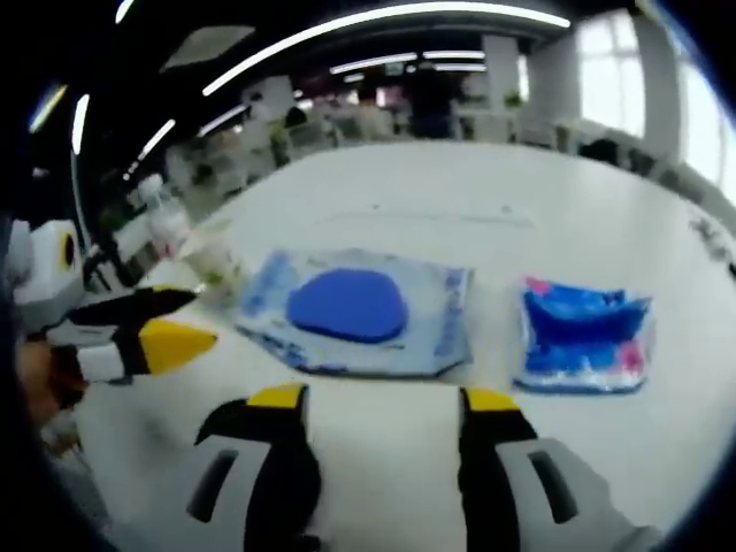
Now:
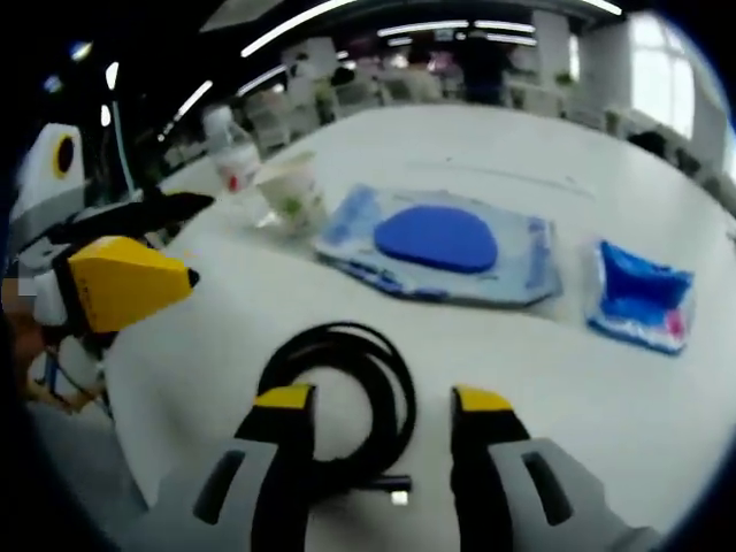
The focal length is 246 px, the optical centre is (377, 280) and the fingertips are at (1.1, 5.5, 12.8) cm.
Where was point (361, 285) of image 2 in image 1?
[273, 359]
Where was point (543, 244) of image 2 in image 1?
[455, 304]
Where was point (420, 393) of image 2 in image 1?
[325, 465]
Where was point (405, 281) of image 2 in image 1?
[310, 355]
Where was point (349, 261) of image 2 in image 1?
[262, 335]
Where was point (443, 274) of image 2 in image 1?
[348, 346]
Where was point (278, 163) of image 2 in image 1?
[203, 231]
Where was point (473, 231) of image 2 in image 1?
[381, 295]
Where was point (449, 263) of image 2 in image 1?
[352, 335]
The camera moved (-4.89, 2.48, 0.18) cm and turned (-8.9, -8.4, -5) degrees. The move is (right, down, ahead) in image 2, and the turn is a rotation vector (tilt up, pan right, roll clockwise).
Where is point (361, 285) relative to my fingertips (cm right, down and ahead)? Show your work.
Same point in image 1: (273, 359)
Lens distortion: too large to triangulate
Depth ≈ 20.0 cm
Right of the camera = (x - centre x) * depth / focal length = (361 - 377) * 20.0 / 246 = -1.3 cm
Down from the camera = (y - centre y) * depth / focal length = (285 - 280) * 20.0 / 246 = 0.4 cm
Offset = (right, down, depth) - fingertips = (-1.3, 0.4, 20.0) - (1.1, 5.5, 12.8) = (-2.4, -5.1, 7.2) cm
Between the fingers? no
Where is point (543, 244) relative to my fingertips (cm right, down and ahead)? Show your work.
Same point in image 1: (455, 304)
Lens distortion: too large to triangulate
Depth ≈ 16.4 cm
Right of the camera ≈ 13.3 cm
Down from the camera ≈ -2.9 cm
Offset = (right, down, depth) - fingertips = (13.3, -2.9, 16.4) - (1.1, 5.5, 12.8) = (12.2, -8.4, 3.6) cm
Between the fingers? no
